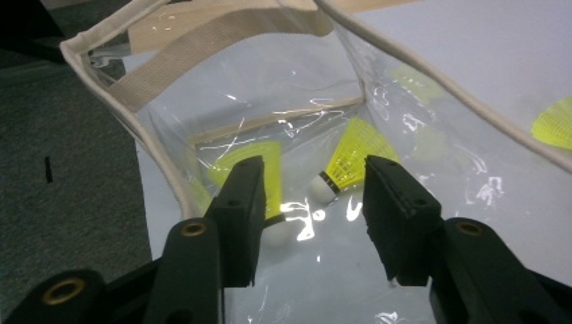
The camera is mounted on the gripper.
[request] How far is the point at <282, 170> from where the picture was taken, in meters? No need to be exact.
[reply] 0.30 meters or so.
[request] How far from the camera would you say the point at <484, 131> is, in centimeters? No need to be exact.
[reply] Approximately 33 centimeters.
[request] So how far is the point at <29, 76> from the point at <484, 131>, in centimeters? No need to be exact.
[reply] My estimate is 148 centimeters.
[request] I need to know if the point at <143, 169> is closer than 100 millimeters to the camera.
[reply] No
